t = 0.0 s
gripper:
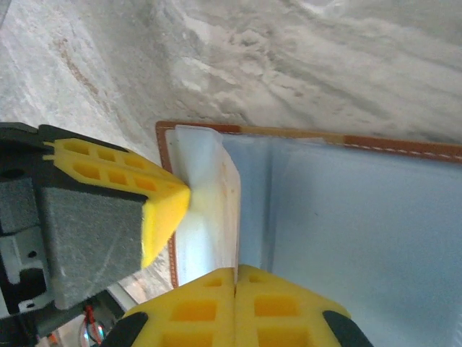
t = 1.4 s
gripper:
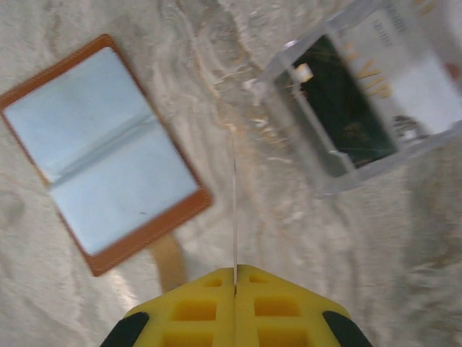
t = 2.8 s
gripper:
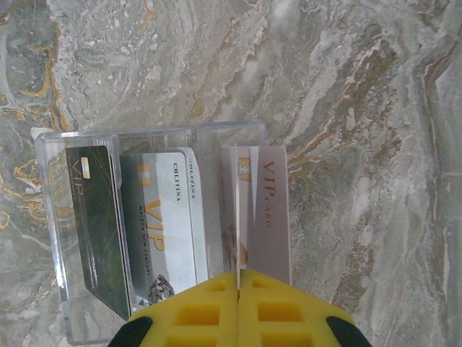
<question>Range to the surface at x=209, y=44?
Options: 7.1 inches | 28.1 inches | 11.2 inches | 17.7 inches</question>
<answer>7.1 inches</answer>
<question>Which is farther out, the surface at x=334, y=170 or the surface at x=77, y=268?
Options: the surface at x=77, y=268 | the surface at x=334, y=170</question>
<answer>the surface at x=334, y=170</answer>
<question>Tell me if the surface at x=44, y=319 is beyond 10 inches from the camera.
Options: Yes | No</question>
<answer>No</answer>
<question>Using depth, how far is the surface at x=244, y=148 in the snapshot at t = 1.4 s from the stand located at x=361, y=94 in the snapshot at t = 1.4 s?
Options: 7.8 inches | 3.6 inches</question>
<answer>3.6 inches</answer>
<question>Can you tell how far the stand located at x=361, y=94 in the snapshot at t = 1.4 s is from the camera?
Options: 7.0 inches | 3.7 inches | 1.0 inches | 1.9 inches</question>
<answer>7.0 inches</answer>
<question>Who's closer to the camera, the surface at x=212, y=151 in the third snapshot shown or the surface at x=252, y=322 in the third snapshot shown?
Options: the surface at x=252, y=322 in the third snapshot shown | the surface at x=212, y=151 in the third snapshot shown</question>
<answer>the surface at x=252, y=322 in the third snapshot shown</answer>
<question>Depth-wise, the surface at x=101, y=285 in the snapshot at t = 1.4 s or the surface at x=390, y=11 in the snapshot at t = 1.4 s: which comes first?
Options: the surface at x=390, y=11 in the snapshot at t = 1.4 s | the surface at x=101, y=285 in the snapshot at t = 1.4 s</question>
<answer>the surface at x=390, y=11 in the snapshot at t = 1.4 s</answer>
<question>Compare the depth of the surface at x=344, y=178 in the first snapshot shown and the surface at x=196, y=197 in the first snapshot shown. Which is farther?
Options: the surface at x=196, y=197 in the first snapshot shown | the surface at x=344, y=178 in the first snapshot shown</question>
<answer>the surface at x=196, y=197 in the first snapshot shown</answer>
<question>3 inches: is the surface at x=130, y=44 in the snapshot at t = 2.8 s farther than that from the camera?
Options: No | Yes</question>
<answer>Yes</answer>
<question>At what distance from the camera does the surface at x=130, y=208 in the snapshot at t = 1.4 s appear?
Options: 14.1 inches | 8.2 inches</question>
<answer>8.2 inches</answer>
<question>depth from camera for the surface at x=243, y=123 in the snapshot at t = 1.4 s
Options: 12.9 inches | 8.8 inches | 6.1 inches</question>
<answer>8.8 inches</answer>
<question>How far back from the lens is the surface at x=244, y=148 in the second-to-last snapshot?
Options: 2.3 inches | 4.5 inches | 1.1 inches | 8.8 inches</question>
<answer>8.8 inches</answer>
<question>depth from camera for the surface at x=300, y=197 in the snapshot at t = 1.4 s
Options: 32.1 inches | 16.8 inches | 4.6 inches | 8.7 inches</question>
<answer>8.7 inches</answer>
